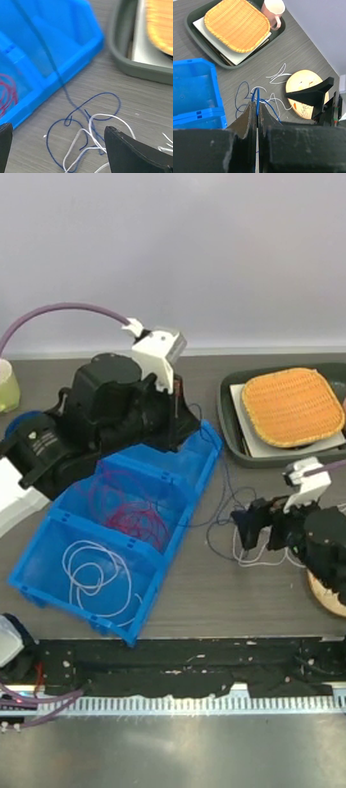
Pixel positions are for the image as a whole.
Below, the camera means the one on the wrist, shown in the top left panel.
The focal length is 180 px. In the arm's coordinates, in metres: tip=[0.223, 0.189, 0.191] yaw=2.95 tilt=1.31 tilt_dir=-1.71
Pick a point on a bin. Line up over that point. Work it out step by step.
Bin: at (64, 25)
Going straight down, the gripper lands at: (80, 161)
Error right in the image ≈ -0.018 m
Error up in the image ≈ 0.288 m
Image right, in the arm's axes = (cos(yaw), sin(yaw)) = (cos(2.95), sin(2.95)) = (-0.982, 0.190)
Image up, in the arm's axes = (-sin(yaw), cos(yaw)) = (-0.190, -0.982)
Move = error right · image right + error up · image up = -0.018 · (-0.982, 0.190) + 0.288 · (-0.190, -0.982) = (-0.037, -0.286) m
Target = tip + move = (0.223, 0.189) + (-0.037, -0.286) = (0.186, -0.097) m
Length of the move = √((-0.037)² + (-0.286)²) = 0.288 m
Lined up before moving (within 0.02 m)? 0.288 ≥ 0.02, so no
